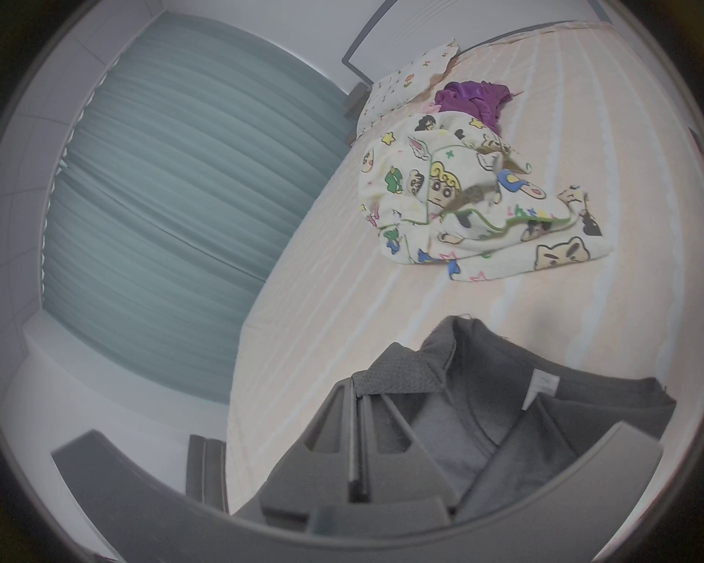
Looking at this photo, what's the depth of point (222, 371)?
62.8 in

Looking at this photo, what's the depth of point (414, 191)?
8.9 in

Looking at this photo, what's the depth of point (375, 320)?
10.4 in

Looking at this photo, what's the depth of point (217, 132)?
37.4 in

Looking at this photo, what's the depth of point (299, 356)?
15.2 in

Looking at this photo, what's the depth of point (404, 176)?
9.9 in

